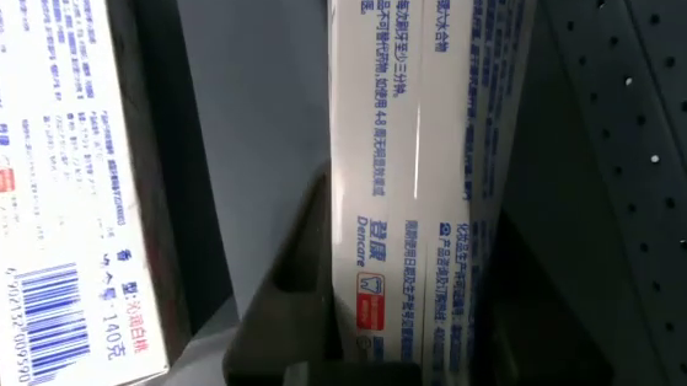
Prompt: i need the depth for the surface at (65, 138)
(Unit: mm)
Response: Estimated at 131 mm.

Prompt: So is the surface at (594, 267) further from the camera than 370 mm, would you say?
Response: Nope

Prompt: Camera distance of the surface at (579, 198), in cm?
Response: About 25.2 cm from the camera.

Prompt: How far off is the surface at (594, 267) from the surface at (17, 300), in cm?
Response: Estimated: 28.0 cm.

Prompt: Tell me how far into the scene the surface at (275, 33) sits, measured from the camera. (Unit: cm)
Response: 23.1 cm, roughly.

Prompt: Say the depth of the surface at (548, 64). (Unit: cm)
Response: It's roughly 26.3 cm from the lens.

